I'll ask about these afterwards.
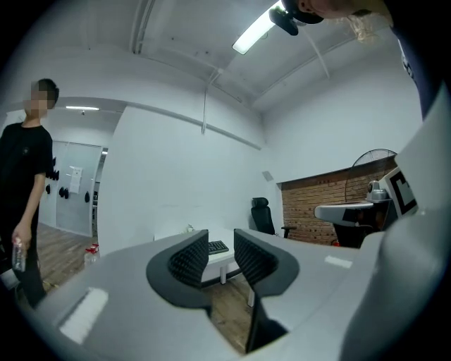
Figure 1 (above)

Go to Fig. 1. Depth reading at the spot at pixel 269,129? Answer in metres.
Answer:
2.15
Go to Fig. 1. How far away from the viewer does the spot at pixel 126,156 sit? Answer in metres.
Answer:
0.79
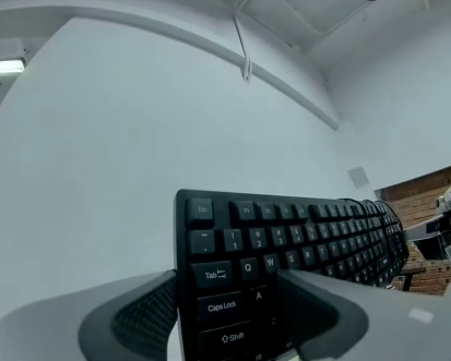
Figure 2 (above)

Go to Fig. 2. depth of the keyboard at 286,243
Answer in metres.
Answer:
0.10
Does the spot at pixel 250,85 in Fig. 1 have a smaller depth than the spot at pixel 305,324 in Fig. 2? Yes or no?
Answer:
No
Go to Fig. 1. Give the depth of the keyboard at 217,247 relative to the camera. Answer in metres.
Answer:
0.68
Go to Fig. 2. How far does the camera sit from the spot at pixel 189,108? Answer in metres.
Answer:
0.62
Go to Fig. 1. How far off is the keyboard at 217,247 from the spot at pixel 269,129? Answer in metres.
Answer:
2.43
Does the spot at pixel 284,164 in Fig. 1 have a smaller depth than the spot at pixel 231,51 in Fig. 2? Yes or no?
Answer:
No
